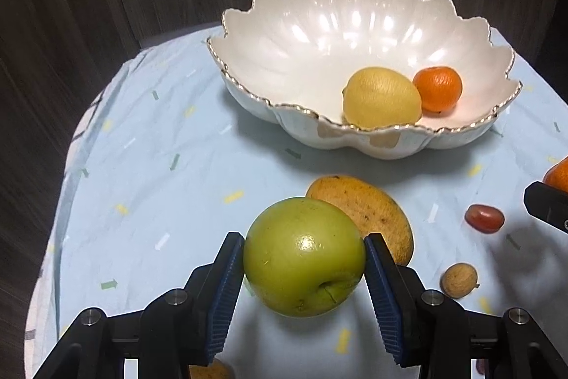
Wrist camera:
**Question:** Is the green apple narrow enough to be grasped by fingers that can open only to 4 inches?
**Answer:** yes

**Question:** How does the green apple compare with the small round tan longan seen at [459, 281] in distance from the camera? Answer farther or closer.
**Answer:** closer

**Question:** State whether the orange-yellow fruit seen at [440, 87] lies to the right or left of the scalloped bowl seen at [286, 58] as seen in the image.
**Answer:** right

